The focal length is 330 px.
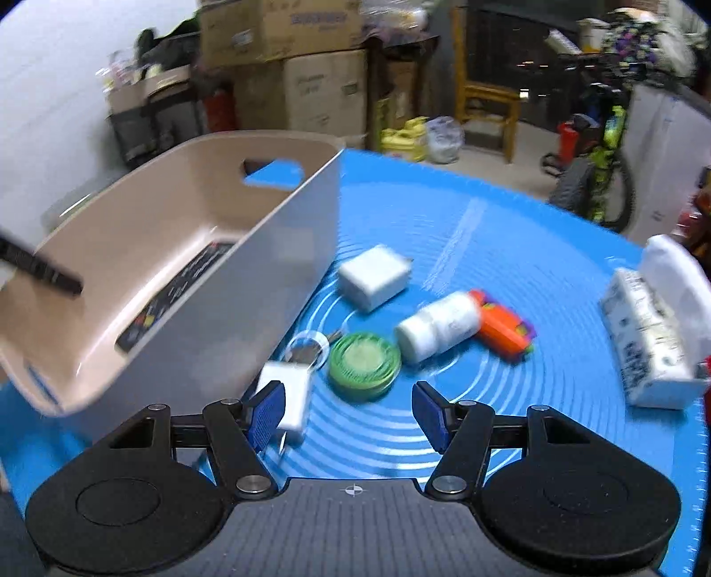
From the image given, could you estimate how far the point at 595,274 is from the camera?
1.060 feet

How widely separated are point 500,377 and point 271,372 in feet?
0.569

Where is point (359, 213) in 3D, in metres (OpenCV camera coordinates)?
(0.007, -0.124, 0.401)

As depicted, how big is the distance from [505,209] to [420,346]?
299 mm

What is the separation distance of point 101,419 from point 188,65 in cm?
112.4

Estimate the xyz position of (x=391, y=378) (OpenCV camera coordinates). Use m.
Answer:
(0.027, 0.047, 0.232)

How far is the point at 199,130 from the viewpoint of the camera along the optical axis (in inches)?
34.99

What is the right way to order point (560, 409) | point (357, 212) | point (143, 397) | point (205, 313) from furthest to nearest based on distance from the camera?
point (357, 212) → point (560, 409) → point (205, 313) → point (143, 397)

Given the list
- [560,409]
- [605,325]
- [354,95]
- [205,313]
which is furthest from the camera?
[354,95]

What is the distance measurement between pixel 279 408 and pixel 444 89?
7.397 feet

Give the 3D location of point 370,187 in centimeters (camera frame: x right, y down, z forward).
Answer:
(2.4, -17.9, 45.0)

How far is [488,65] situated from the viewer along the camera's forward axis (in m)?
2.110

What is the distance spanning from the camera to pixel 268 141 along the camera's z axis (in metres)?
0.296

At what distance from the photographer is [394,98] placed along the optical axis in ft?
4.210

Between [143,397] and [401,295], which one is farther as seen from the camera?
[401,295]

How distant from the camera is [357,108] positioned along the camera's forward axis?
3.423 ft

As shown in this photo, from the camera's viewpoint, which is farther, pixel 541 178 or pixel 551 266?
pixel 541 178

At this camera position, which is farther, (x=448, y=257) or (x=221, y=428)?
(x=448, y=257)

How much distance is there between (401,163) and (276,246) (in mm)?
403

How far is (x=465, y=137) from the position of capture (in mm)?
1939

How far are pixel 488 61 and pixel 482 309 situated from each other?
3032mm

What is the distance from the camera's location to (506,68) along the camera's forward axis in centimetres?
206.0

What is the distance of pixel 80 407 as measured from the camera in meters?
0.096
